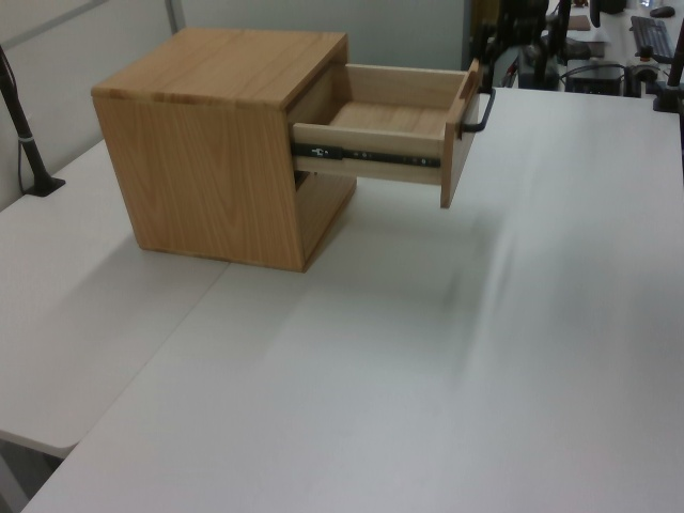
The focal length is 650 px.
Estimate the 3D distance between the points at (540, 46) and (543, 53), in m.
0.018
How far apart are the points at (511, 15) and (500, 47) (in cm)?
4.8
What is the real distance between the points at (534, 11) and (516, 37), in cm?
4.8
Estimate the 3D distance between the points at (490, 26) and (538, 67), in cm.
12.8
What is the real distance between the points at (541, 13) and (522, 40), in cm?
5.2
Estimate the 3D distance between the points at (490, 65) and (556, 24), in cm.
12.1
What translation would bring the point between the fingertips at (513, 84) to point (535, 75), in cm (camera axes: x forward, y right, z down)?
0.8, 3.9, -1.8
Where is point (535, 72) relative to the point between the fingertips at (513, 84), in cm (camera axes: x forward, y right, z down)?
0.6, 3.8, -2.3
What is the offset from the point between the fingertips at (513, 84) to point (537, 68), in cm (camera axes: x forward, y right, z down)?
0.2, 3.9, -2.7
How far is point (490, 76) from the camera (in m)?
1.034
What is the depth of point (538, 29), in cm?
101.3
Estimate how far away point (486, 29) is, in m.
0.988
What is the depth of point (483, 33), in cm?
99.0
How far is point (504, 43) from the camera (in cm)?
100.3
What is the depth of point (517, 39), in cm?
100.3
